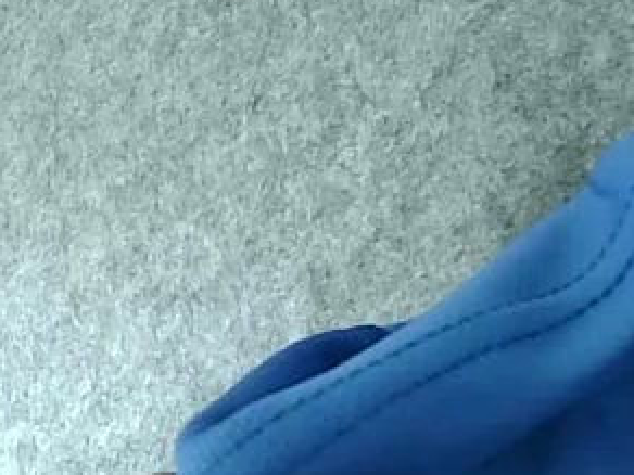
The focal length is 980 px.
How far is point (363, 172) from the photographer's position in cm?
26.1

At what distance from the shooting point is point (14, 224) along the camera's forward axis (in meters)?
0.351

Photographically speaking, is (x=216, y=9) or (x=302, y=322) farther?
(x=216, y=9)

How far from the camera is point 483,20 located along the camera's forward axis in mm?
247

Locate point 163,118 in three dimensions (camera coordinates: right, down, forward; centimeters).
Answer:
(-4.8, -3.7, 31.1)

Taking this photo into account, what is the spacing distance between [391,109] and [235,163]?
0.176 ft

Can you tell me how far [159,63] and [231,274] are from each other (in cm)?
7.8

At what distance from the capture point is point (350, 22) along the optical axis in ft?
0.894

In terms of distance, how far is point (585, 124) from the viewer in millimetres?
227

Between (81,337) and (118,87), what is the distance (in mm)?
84

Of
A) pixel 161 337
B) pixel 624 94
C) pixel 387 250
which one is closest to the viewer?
pixel 624 94

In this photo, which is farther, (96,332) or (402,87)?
(96,332)

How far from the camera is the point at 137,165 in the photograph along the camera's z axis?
0.316 meters

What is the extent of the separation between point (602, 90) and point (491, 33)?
0.108 feet

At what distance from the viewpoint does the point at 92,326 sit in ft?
1.037

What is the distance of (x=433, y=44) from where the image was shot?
10.03 inches

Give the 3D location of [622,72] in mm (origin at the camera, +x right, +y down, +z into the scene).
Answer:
(66, -36, 225)

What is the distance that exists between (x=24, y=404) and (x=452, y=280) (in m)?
0.169

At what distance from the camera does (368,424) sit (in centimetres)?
11.7

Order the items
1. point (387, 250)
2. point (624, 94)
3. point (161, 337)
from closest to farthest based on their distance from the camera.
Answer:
point (624, 94), point (387, 250), point (161, 337)

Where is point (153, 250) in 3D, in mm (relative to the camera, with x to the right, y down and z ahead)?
(-51, 4, 305)

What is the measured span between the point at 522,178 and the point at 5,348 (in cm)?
20.0

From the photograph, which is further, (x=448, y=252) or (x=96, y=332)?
(x=96, y=332)
